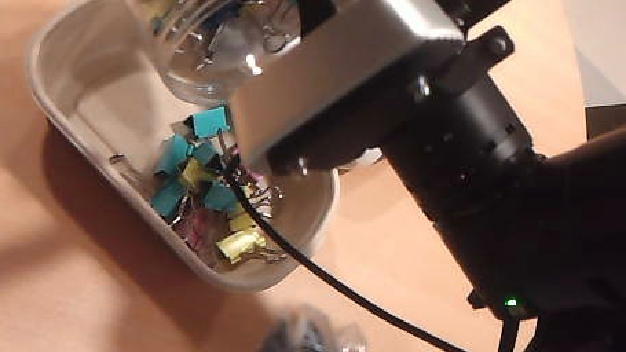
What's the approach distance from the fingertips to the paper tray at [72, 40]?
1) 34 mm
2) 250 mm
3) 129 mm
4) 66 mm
2) 250 mm
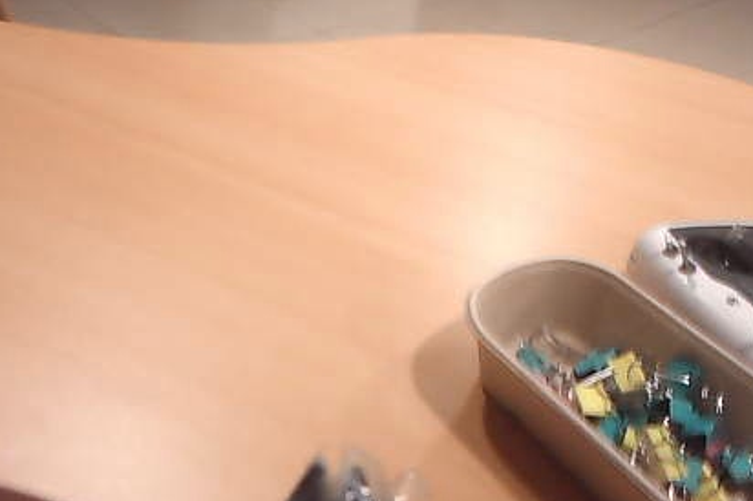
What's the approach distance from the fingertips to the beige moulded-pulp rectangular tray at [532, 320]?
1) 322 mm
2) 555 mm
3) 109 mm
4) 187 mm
1) 322 mm
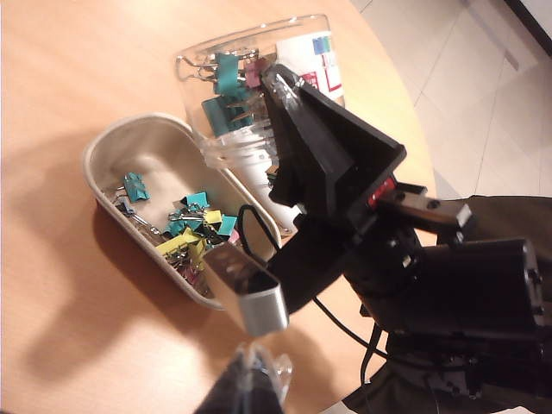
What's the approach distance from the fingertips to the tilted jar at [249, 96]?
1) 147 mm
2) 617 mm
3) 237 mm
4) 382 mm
1) 147 mm
